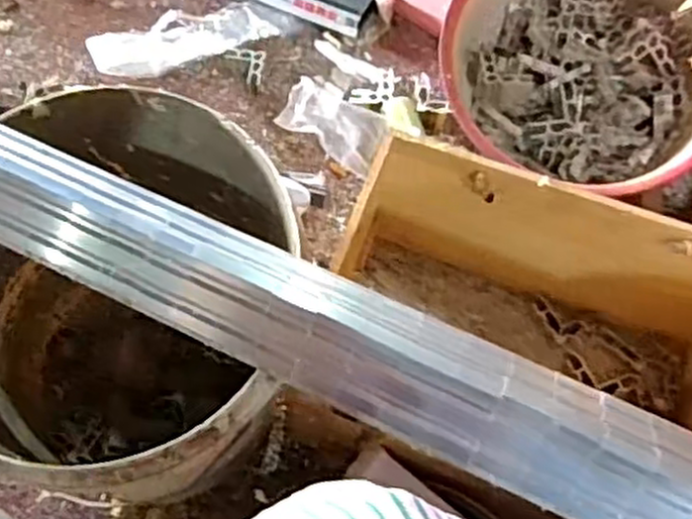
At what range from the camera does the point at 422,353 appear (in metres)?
0.449

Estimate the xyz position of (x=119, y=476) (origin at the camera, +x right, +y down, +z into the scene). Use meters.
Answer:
(-0.147, 0.141, 0.499)

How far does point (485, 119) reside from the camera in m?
0.867

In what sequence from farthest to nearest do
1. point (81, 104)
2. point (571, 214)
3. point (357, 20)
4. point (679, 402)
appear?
point (357, 20) > point (679, 402) > point (571, 214) > point (81, 104)

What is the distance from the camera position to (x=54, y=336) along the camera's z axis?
80.3cm

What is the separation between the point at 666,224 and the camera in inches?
27.33

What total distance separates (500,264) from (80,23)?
64.2 centimetres

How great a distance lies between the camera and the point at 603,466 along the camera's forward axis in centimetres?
43.7

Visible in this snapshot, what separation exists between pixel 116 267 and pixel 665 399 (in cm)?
59.9

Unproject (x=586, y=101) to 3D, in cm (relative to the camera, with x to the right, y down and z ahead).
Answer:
(25.9, -17.1, 88.8)

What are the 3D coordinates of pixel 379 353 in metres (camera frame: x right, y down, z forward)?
(0.018, 0.053, 0.450)

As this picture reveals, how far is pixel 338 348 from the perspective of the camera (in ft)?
1.499

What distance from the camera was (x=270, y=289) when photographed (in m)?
0.459

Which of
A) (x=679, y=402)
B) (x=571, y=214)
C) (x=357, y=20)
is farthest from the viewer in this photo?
(x=357, y=20)

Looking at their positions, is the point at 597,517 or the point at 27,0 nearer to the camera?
the point at 597,517

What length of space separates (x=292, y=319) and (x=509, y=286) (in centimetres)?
45.2

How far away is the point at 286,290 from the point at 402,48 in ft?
2.154

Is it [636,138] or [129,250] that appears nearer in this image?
[129,250]

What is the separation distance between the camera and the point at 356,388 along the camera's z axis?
46.1 cm

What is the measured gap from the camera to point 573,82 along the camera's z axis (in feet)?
2.898

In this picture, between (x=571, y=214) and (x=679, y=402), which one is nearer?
(x=571, y=214)

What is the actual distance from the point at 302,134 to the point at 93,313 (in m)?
0.341

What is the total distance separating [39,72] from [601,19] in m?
0.687
